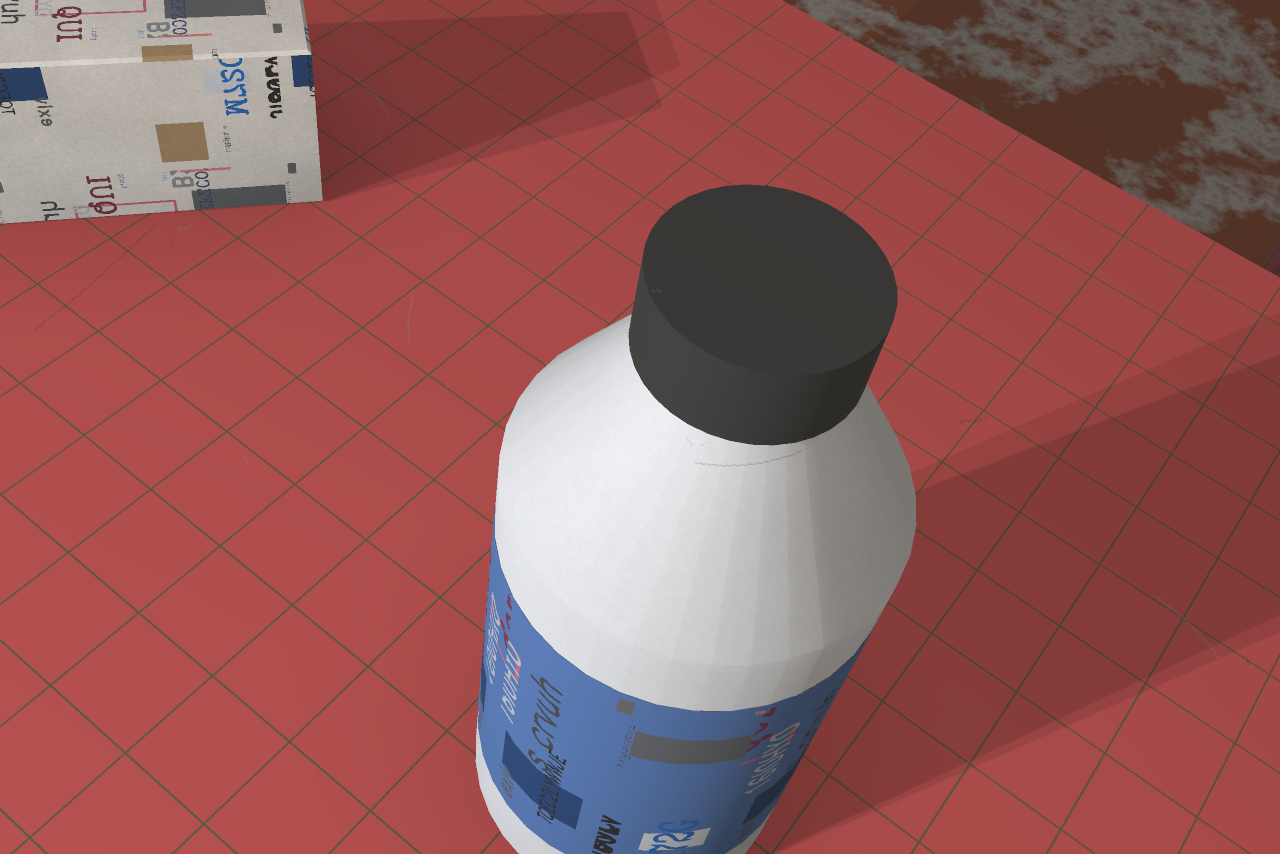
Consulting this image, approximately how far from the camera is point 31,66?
288 mm

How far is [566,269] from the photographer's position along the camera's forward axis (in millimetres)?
336

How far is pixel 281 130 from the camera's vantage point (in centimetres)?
31.8

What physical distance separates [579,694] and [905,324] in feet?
0.594

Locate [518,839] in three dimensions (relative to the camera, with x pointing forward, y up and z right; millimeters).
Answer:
(242, -74, -22)

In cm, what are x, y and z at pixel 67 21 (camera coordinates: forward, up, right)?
(29.8, 8.9, -12.6)

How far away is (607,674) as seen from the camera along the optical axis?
18.0cm

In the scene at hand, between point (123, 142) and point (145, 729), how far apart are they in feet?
0.450

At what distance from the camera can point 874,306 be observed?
0.156 metres

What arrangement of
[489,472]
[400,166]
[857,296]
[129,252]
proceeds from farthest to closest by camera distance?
[400,166] → [129,252] → [489,472] → [857,296]

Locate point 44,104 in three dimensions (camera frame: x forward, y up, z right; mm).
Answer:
(297, 71, -130)

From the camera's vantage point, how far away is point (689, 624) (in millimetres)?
169

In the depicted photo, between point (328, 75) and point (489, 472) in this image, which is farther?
point (328, 75)

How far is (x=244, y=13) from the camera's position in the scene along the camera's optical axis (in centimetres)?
30.7

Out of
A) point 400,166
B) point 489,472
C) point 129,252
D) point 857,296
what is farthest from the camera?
point 400,166

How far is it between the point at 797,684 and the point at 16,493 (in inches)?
7.03

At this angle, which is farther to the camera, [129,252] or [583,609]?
[129,252]

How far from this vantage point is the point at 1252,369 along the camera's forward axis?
0.346m

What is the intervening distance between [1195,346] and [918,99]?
108 millimetres

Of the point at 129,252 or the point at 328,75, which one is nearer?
the point at 129,252

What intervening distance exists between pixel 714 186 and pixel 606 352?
0.645ft

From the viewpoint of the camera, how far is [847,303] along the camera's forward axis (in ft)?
0.510

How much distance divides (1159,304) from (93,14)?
27.1cm
